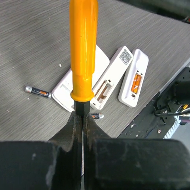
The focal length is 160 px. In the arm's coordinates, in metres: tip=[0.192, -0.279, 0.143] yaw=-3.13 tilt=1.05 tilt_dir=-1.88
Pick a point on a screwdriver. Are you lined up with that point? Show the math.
Screwdriver: at (83, 47)
Going straight down, the gripper lands at: (46, 113)
Offset right in the image ≈ -0.025 m (measured in the arm's xy plane; from this camera angle, the point appears right of the landing spot)
Offset up in the image ≈ 0.043 m
Image right, in the arm's axes = (cos(yaw), sin(yaw)) = (cos(-3.13), sin(-3.13)) = (-1.000, -0.012)
Image up, in the arm's axes = (-sin(yaw), cos(yaw)) = (0.012, -1.000)
Move = offset right × image right + offset up × image up = -0.025 × (-1.000, -0.012) + 0.043 × (0.012, -1.000) = (0.026, -0.043) m
Goal = tip + move = (0.192, -0.279) + (0.026, -0.043) = (0.218, -0.322) m
Distance to move = √(0.026² + (-0.043)²) = 0.050 m
Lined up (within 0.02 m)? 0.050 ≥ 0.02, so no
